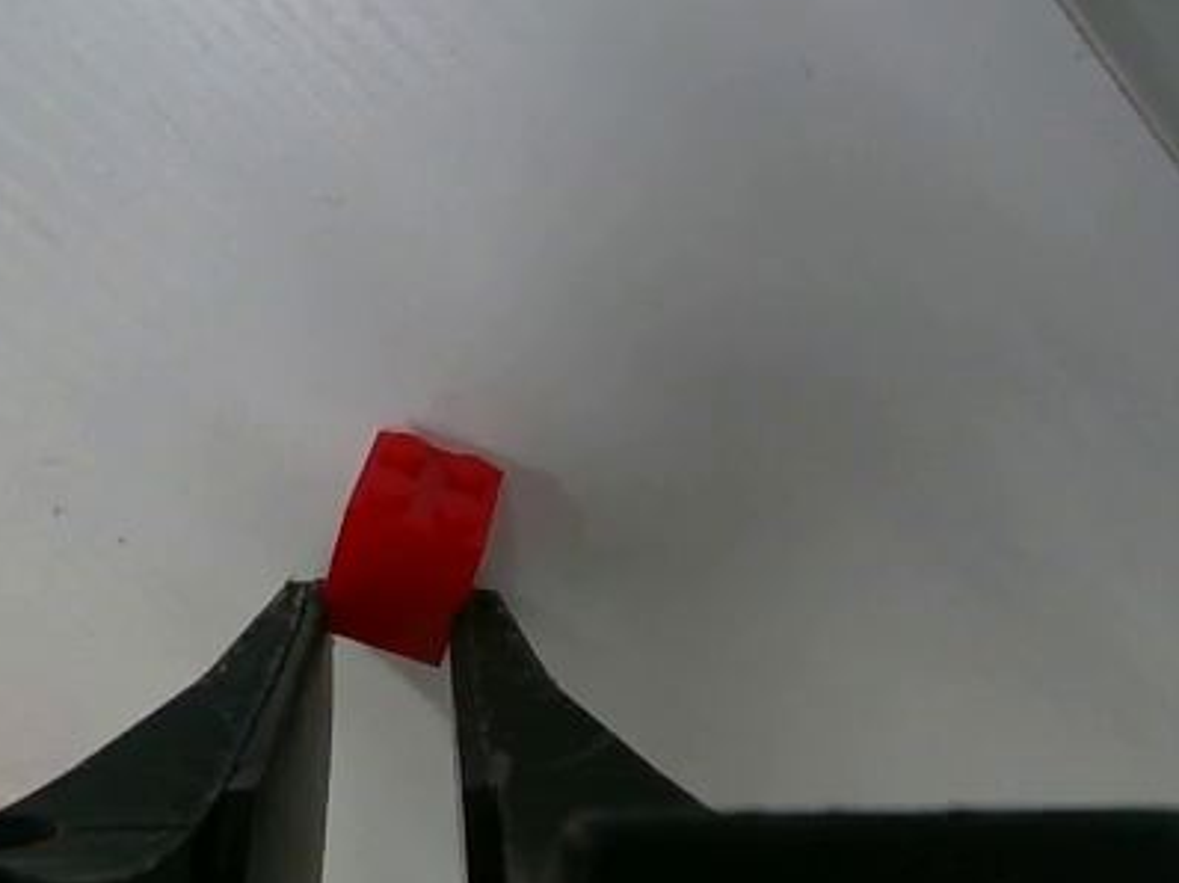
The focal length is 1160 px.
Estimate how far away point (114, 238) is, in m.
0.132
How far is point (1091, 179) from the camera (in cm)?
10.9
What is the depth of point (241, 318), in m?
0.135
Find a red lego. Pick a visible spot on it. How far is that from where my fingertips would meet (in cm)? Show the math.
Where the fingertips would meet: pixel (389, 614), depth: about 14.9 cm
Red lego: pixel (422, 502), depth: about 13.1 cm
Forward = object depth - fingertip depth = 13.1 - 14.9 = -1.8 cm
Right of the fingertips: about 0.4 cm
Down from the fingertips: about -1.5 cm
Straight-line distance = sqrt(forward^2 + right^2 + down^2) = sqrt((-1.8)^2 + 0.4^2 + (-1.5)^2) = 2.4 cm
